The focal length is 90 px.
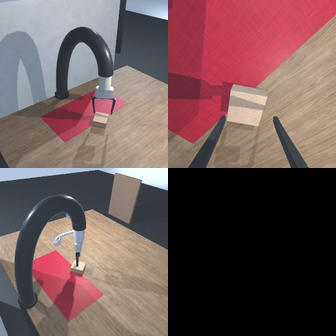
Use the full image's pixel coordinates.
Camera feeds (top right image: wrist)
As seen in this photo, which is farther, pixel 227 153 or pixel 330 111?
pixel 227 153

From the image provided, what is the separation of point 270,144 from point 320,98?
0.185 metres

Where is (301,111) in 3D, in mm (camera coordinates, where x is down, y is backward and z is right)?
(67, -223, 119)

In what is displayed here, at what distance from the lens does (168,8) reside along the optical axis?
0.452 ft

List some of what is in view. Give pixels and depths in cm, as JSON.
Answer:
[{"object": "box", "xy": [246, 105], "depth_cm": 17.3}]

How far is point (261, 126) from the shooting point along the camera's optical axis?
23.9cm

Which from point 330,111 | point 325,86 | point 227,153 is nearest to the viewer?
point 325,86

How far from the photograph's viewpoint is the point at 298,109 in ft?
0.727

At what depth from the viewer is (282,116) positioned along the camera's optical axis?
0.228 meters

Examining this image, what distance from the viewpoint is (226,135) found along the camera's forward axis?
0.818 feet

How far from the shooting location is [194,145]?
26.4cm

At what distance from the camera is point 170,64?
0.560 feet

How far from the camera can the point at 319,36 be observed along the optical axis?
0.163 m

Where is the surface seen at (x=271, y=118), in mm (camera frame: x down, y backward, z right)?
(88, -229, 50)

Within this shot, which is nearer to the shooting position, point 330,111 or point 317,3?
point 317,3

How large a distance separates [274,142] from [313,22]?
0.966 ft

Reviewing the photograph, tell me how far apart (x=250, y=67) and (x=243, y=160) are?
1.022ft

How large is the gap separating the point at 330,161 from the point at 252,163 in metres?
0.250
